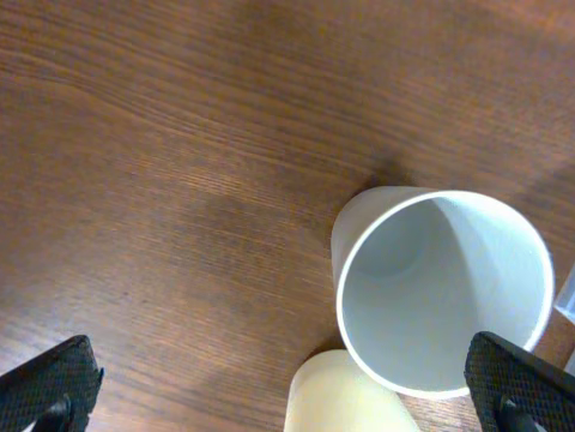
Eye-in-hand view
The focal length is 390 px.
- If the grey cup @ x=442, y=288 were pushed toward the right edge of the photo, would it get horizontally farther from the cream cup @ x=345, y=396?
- yes
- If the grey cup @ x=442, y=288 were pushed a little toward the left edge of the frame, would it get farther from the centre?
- no
